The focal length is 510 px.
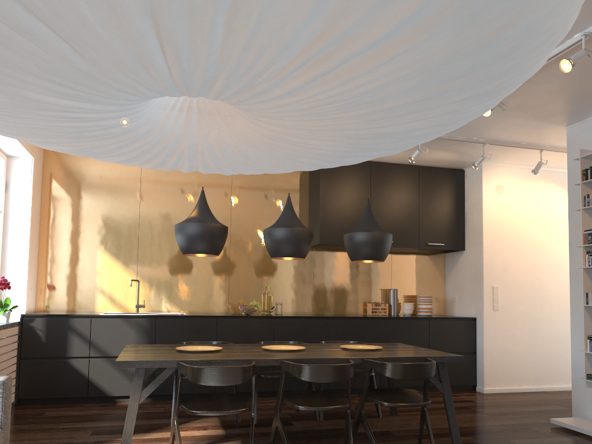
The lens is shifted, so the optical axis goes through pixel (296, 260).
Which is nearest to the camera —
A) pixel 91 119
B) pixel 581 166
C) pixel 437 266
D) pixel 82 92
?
pixel 82 92

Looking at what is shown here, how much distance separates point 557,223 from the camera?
6483 mm

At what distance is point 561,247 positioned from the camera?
21.2ft

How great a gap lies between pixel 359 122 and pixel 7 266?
5175 mm

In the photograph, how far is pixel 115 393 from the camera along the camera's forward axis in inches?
203

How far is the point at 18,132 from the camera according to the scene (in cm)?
113

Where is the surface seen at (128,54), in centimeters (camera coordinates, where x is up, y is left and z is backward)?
(30, 24, -74)

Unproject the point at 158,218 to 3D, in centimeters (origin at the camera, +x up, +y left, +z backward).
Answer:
(49, 162, -605)

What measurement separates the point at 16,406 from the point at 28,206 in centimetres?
199

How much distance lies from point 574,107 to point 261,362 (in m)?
3.48

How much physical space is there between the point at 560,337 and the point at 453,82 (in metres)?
6.40

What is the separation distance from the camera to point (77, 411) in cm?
477

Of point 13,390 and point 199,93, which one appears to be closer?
point 199,93

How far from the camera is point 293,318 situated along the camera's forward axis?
5690mm

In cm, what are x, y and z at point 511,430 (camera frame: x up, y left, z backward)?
(-145, -183, -435)

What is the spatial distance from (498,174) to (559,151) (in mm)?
798

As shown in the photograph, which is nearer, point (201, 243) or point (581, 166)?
point (201, 243)

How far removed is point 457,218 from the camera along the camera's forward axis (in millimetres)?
6538

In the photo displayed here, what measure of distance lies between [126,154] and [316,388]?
4776 mm

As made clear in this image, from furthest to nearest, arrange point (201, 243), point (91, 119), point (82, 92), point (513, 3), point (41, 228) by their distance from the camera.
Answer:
point (41, 228)
point (201, 243)
point (91, 119)
point (82, 92)
point (513, 3)

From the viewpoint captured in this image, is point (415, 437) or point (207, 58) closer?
point (207, 58)

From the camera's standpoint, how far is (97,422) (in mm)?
4361

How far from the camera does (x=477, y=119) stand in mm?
4800
